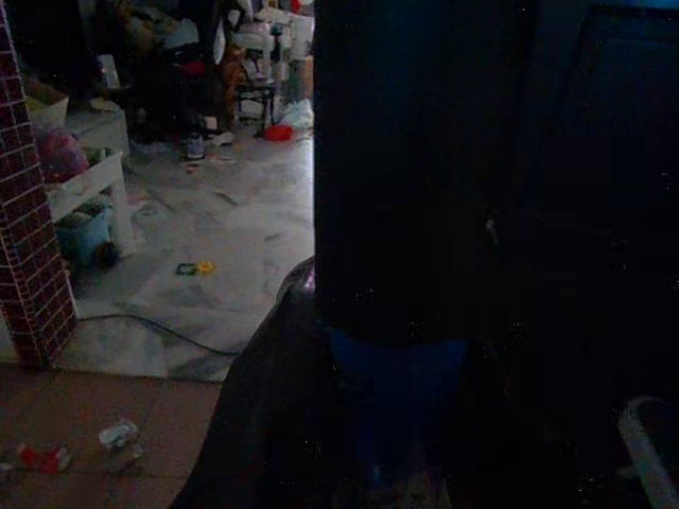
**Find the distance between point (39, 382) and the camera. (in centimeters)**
around 102.1 cm

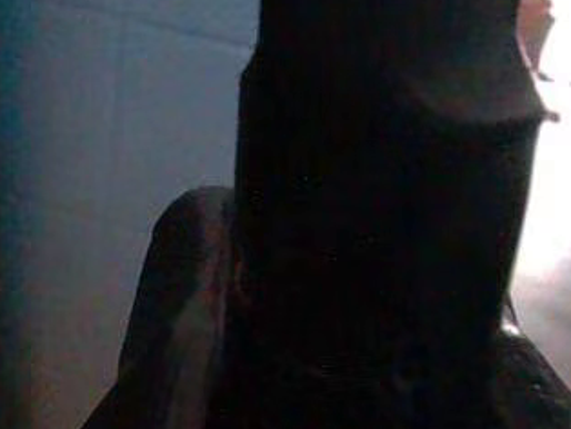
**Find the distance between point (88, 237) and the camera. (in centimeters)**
around 79.6 cm

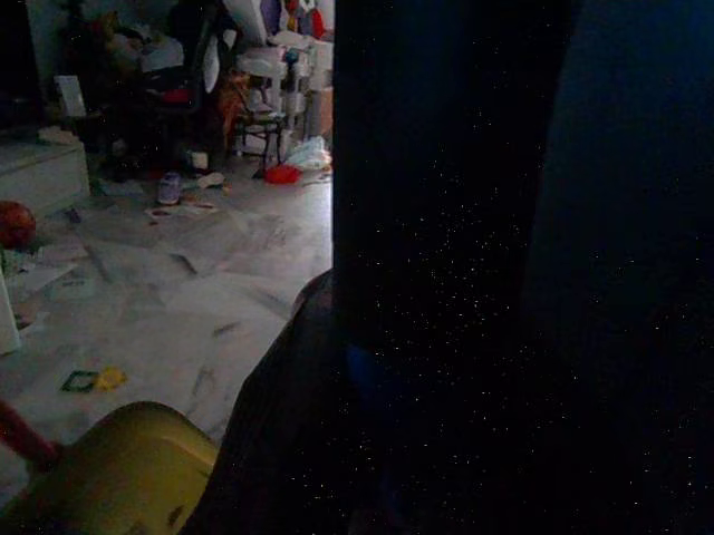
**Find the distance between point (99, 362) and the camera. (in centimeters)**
around 113.3 cm

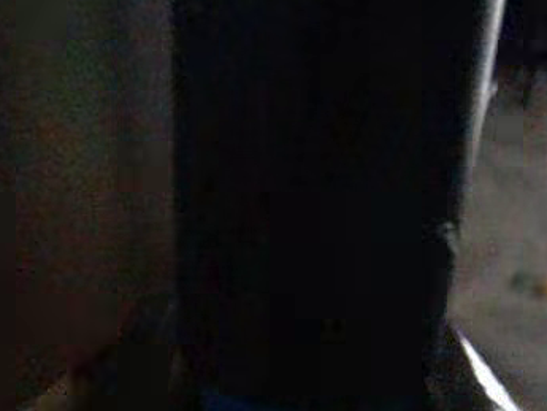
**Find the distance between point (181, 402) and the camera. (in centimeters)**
around 6.1 cm

